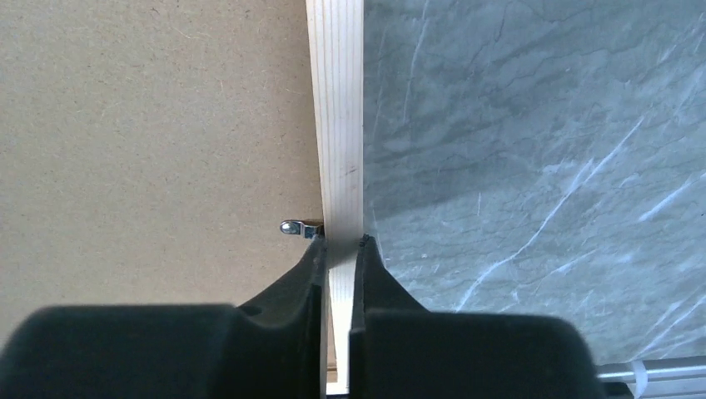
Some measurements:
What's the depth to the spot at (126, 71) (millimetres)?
That's 118 mm.

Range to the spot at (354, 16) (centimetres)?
The spot at (354, 16) sits about 9.7 cm away.

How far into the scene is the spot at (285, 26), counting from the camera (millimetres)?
112 mm, roughly.

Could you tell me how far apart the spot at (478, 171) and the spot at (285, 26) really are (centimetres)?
It's about 9.1 cm.

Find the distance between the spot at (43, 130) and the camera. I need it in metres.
Depth: 0.129 m.

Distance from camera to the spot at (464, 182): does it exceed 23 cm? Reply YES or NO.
NO.

